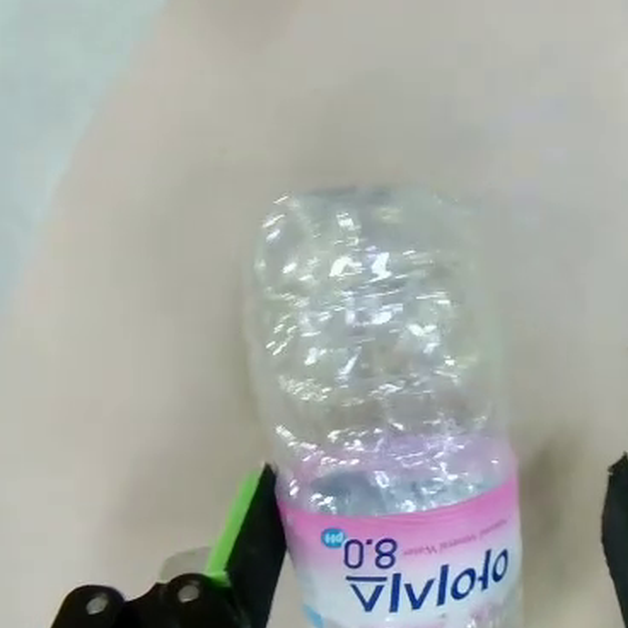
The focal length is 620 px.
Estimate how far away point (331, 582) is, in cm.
12.2
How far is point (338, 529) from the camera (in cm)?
12.0
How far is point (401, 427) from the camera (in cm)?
12.2
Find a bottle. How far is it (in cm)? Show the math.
Position in the image: (371, 340)
Opposite edges: (276, 462), (501, 424)
Apparent size = √((501 - 276)² + (462 - 424)²) = 228 px
Actual size ≈ 4.9 cm
Distance from the camera = focal length × actual size / apparent size = 620 × 4.9 / 228 = 13.3 cm
